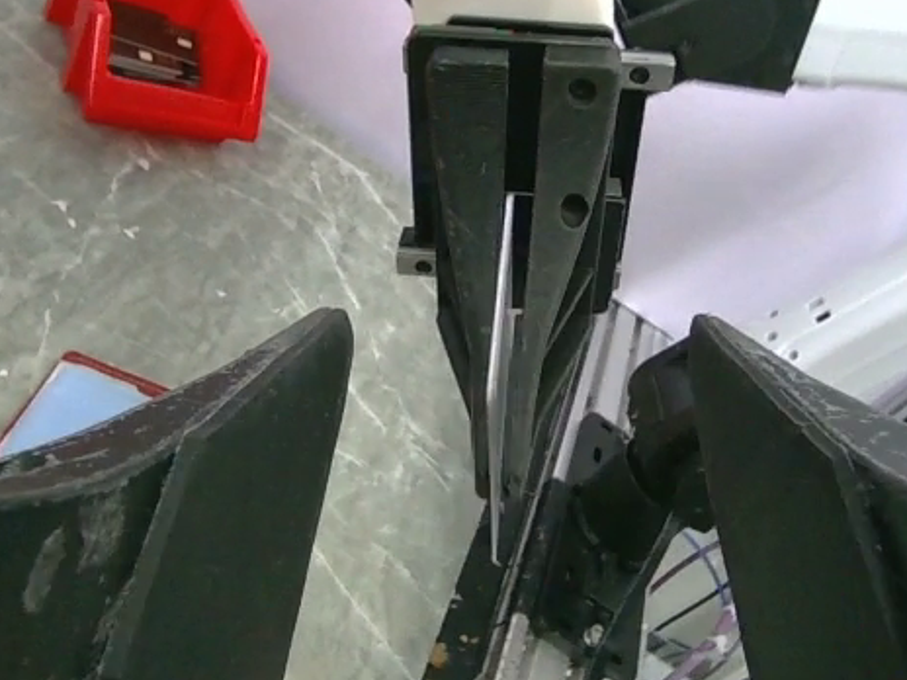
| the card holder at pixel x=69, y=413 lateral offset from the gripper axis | left by 22.0 centimeters |
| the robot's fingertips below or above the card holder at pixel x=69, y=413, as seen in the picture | above |
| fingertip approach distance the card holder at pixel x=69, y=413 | 8.5 centimeters |
